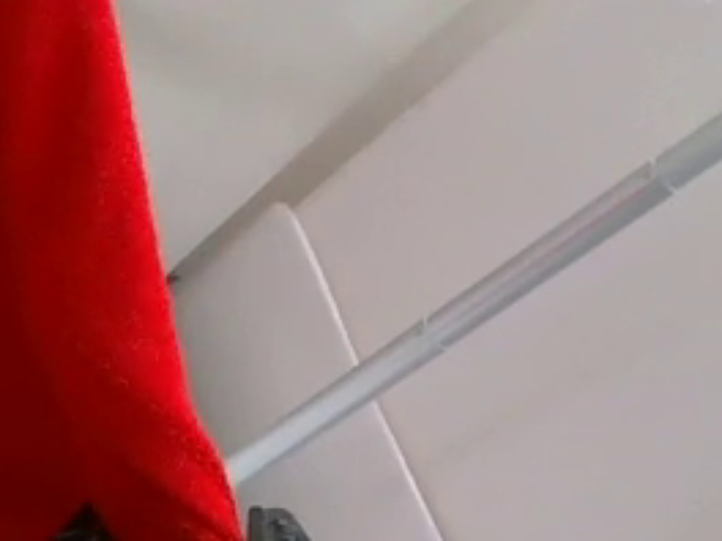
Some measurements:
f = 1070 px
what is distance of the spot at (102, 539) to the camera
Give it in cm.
It's about 12.4 centimetres away.

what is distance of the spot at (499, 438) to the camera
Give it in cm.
It's about 76.1 centimetres away.

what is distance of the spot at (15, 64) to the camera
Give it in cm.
It's about 14.8 centimetres away.

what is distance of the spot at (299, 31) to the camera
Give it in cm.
It's about 74.9 centimetres away.

